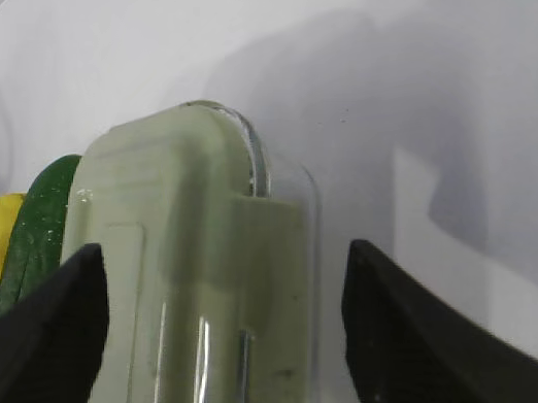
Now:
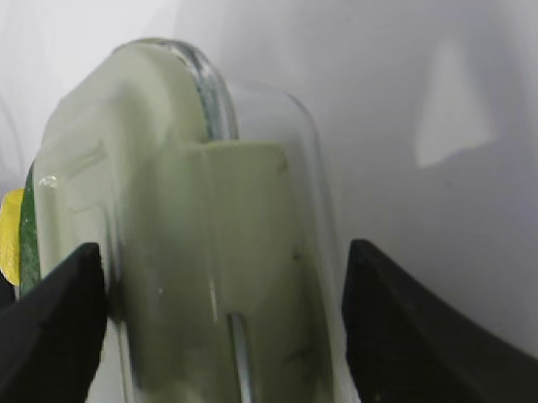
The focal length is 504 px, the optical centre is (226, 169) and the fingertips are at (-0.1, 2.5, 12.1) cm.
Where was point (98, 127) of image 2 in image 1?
[154, 162]
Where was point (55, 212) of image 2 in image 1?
[85, 223]
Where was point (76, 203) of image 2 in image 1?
[112, 220]
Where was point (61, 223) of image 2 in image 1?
[90, 233]
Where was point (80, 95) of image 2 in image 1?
[138, 130]
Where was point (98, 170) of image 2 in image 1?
[145, 197]
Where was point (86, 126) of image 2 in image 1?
[140, 158]
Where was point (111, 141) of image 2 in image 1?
[167, 177]
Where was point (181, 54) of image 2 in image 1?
[241, 123]
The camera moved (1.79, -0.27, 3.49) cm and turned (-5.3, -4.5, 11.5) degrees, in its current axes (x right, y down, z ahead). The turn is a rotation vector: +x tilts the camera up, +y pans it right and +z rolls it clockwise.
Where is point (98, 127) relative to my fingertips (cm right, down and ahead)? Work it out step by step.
In image 1: (154, 162)
Lens distortion: small
Corrected for the turn = (154, 162) rotated by (5.3, 4.5, -11.5) degrees = (189, 126)
Shift in x = 189 - 98 = 91 px
Pixels from centre = 189 - 226 = -37 px
Depth = (focal length * move right - pixels from centre * move ahead) / shift = (504 * 1.79 - (-37) * 3.49) / 91 = (902.16 - (-129.13)) / 91 = 1031.29 / 91 = 11.3 cm
Right of the camera = (x - centre x) * depth / focal length = (98 - 226) * 11.3 / 504 = -2.9 cm
Down from the camera = (y - centre y) * depth / focal length = (127 - 169) * 11.3 / 504 = -0.9 cm
From the fingertips = (right, down, depth) - fingertips = (-2.9, -0.9, 11.3) - (-0.1, 2.5, 12.1) = (-2.8, -3.4, -0.8) cm
Is that point where the fingertips would close? no
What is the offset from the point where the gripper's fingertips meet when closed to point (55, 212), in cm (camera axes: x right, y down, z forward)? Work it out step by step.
In image 1: (85, 223)
Lens distortion: small
Corrected for the turn = (85, 223) rotated by (5.3, 4.5, -11.5) degrees = (136, 198)
Shift in x = 136 - 55 = 81 px
Pixels from centre = 136 - 226 = -90 px
Depth = (focal length * move right - pixels from centre * move ahead) / shift = (504 * 1.79 - (-90) * 3.49) / 81 = (902.16 - (-314.1)) / 81 = 1216.26 / 81 = 15.0 cm
Right of the camera = (x - centre x) * depth / focal length = (55 - 226) * 15.0 / 504 = -5.1 cm
Down from the camera = (y - centre y) * depth / focal length = (212 - 169) * 15.0 / 504 = 1.3 cm
From the fingertips = (right, down, depth) - fingertips = (-5.1, 1.3, 15.0) - (-0.1, 2.5, 12.1) = (-5.0, -1.2, 2.9) cm
Is that point where the fingertips would close? no
